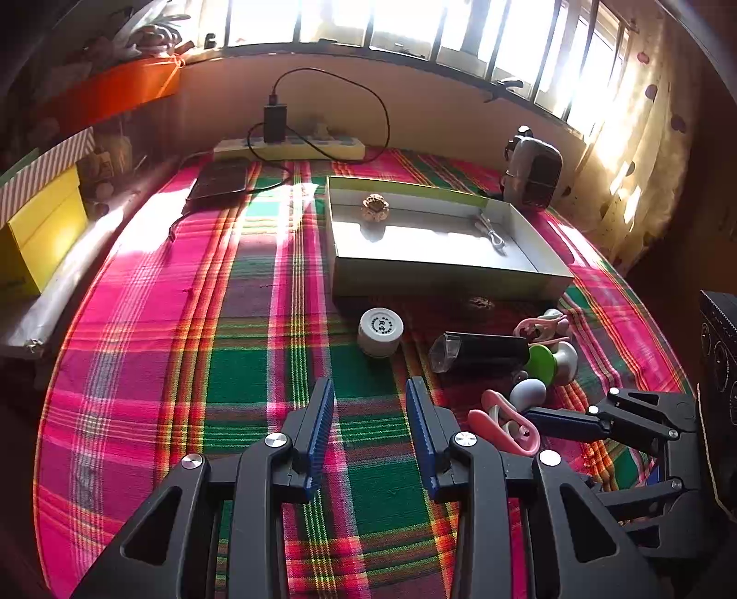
sensor-to-spot at pixel (429, 288) distance:
0.21 m
sensor-to-spot at pixel (523, 479) distance:
0.06 m
sensor-to-spot at pixel (483, 100) distance:
0.46 m
sensor-to-spot at pixel (446, 155) distance:
0.57 m
sensor-to-spot at pixel (528, 322) distance:
0.19 m
sensor-to-spot at pixel (358, 407) distance:
0.15 m
